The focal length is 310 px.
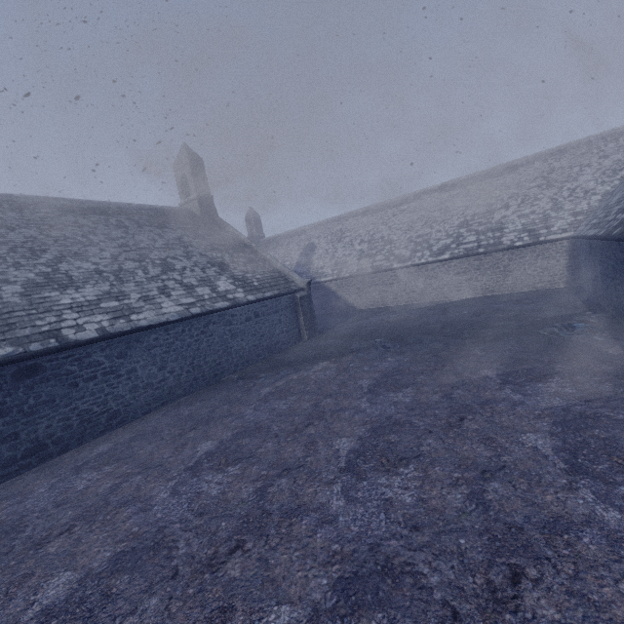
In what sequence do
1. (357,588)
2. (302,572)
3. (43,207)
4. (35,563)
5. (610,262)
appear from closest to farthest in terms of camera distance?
(357,588), (302,572), (35,563), (610,262), (43,207)

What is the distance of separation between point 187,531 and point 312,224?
3225 cm

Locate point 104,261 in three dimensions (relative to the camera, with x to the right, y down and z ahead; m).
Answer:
(-8.01, -1.94, 12.05)

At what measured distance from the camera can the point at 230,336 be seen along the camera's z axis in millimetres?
13453

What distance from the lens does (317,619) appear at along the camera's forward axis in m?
3.17

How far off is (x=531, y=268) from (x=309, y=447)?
19.2 meters

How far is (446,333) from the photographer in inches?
516

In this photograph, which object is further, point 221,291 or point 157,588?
point 221,291

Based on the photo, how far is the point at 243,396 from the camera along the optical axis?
10266 mm

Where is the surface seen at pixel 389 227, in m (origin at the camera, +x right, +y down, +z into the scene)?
(6.69, -7.28, 26.94)

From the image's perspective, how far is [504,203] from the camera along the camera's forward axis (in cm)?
2166

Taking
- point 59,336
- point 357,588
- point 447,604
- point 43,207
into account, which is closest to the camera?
point 447,604

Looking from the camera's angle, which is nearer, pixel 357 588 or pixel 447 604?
pixel 447 604

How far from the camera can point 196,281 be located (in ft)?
45.0

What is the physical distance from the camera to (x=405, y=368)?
9.96 m

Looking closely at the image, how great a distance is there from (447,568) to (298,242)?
31860mm

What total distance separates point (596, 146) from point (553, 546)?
26916 mm

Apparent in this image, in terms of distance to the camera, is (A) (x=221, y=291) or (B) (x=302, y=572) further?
(A) (x=221, y=291)

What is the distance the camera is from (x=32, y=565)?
15.3ft

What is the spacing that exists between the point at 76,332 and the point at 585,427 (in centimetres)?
1213

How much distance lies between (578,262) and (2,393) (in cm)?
2490

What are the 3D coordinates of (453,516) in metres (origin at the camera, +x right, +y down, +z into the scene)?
(1.86, 2.67, 4.08)

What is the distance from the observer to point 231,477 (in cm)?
590
